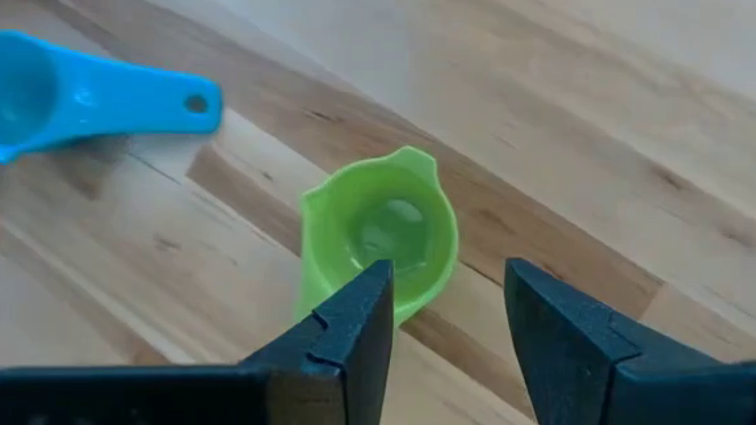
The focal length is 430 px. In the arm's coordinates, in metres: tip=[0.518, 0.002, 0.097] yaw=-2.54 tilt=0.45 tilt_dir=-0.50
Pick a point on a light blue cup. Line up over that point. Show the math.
Light blue cup: at (76, 95)
Going straight down, the gripper lands at: (479, 249)
Error right in the picture ≈ -0.195 m
Error up in the picture ≈ 0.075 m
Picture right, in the arm's axes = (cos(yaw), sin(yaw)) = (cos(-2.54), sin(-2.54)) = (-0.824, -0.566)
Picture up, in the arm's axes = (-sin(yaw), cos(yaw)) = (0.566, -0.824)
Move = error right × picture right + error up × picture up = -0.195 × (-0.824, -0.566) + 0.075 × (0.566, -0.824) = (0.203, 0.049) m
Goal = tip + move = (0.518, 0.002) + (0.203, 0.049) = (0.721, 0.051) m
Distance to move = √(0.203² + 0.049²) = 0.209 m
Lined up already (within 0.02 m)? 0.209 ≥ 0.02, so no
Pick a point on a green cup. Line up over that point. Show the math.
Green cup: at (378, 239)
Going straight down, the gripper lands at: (479, 249)
Error right in the picture ≈ -0.049 m
Error up in the picture ≈ 0.005 m
Picture right, in the arm's axes = (cos(yaw), sin(yaw)) = (cos(-2.54), sin(-2.54)) = (-0.824, -0.566)
Picture up, in the arm's axes = (-sin(yaw), cos(yaw)) = (0.566, -0.824)
Move = error right × picture right + error up × picture up = -0.049 × (-0.824, -0.566) + 0.005 × (0.566, -0.824) = (0.043, 0.024) m
Goal = tip + move = (0.518, 0.002) + (0.043, 0.024) = (0.561, 0.026) m
Distance to move = √(0.043² + 0.024²) = 0.049 m
Lined up already (within 0.02 m)? 0.049 ≥ 0.02, so no
